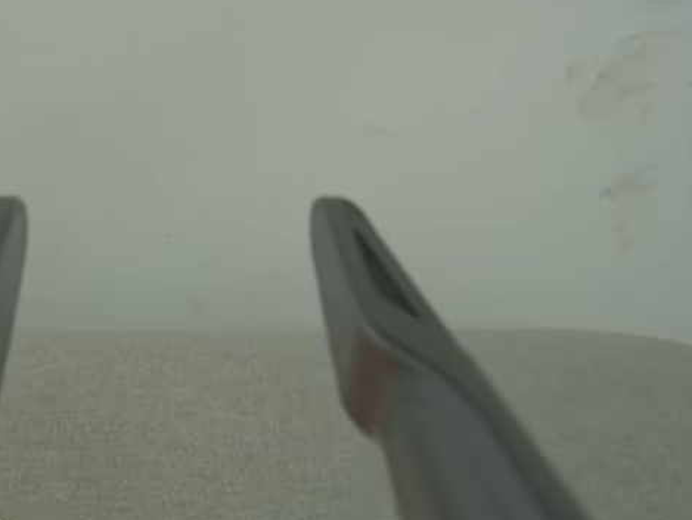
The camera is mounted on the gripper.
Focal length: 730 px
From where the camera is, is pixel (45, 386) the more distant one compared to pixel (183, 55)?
no
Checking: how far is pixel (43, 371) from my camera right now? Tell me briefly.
Close to 38.5 centimeters.
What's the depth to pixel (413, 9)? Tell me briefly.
About 54.7 centimeters from the camera.
